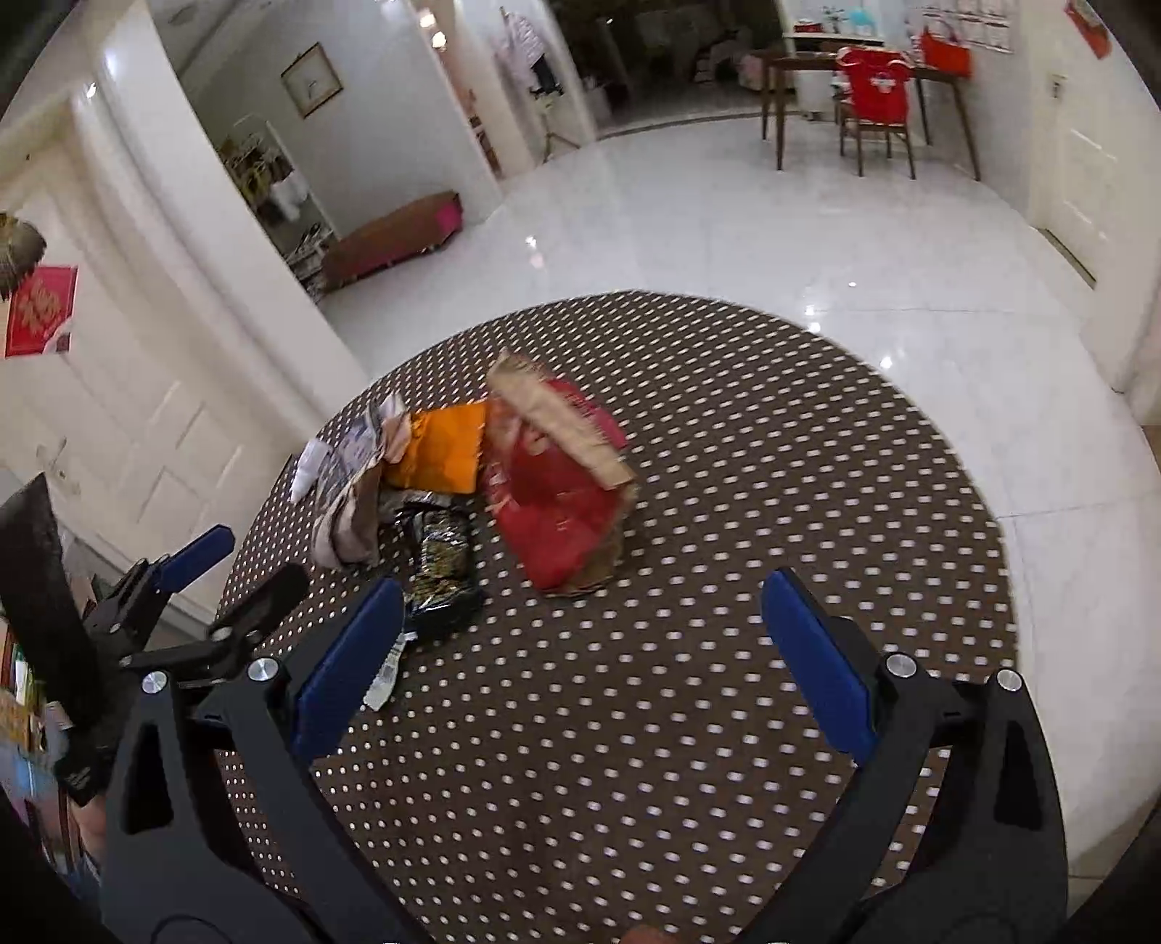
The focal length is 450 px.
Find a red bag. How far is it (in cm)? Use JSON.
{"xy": [558, 483], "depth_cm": 22.6}
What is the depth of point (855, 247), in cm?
152.0
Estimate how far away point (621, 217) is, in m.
2.259
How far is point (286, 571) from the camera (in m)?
0.136
